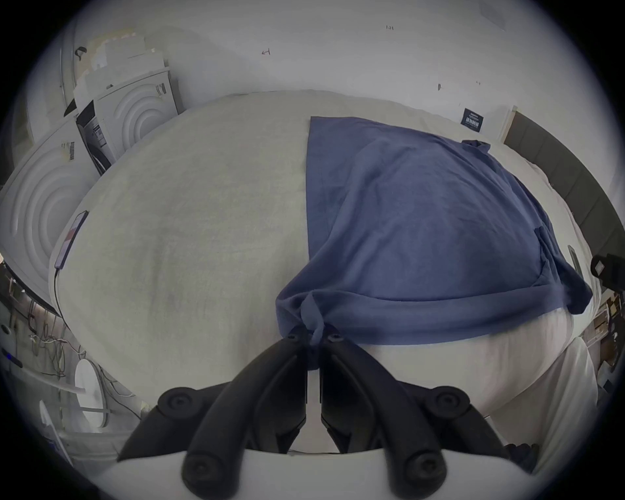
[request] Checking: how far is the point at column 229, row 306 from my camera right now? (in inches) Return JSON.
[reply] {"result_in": 5}
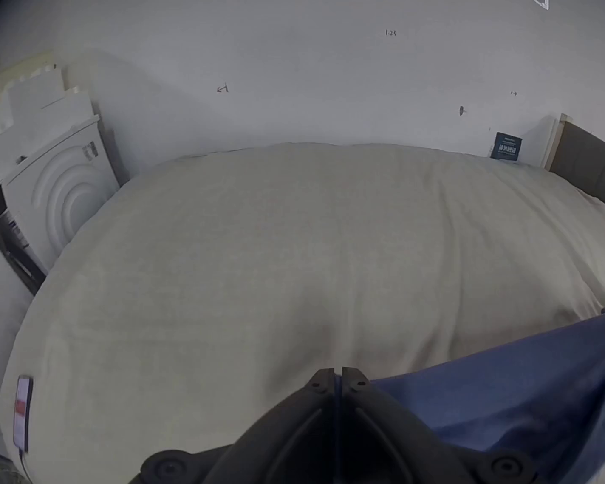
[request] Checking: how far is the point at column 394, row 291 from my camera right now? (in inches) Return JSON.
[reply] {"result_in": 13}
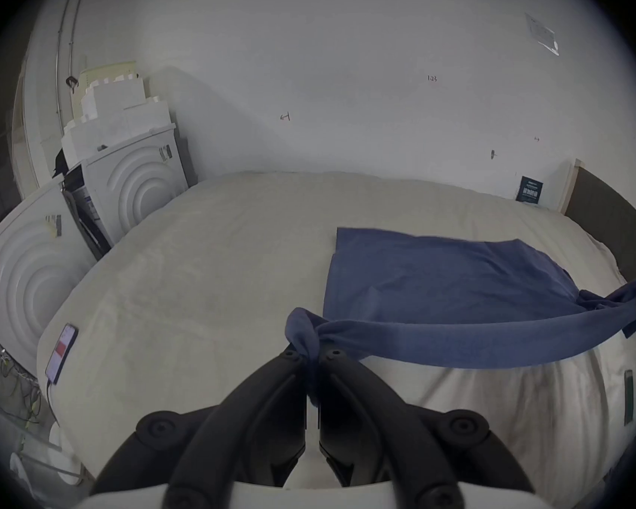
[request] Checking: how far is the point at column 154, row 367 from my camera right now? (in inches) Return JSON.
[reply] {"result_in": 9}
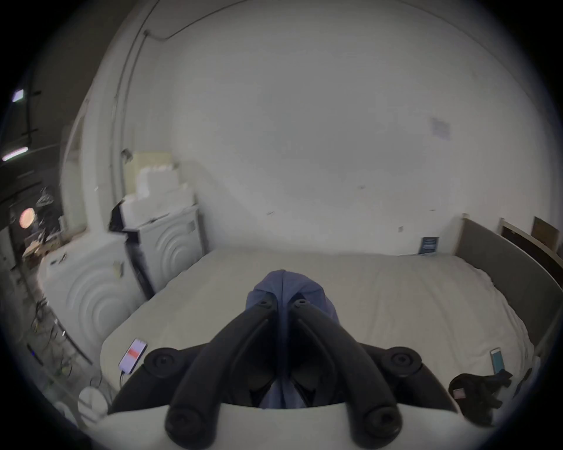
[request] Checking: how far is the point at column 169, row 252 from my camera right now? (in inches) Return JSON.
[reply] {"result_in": 37}
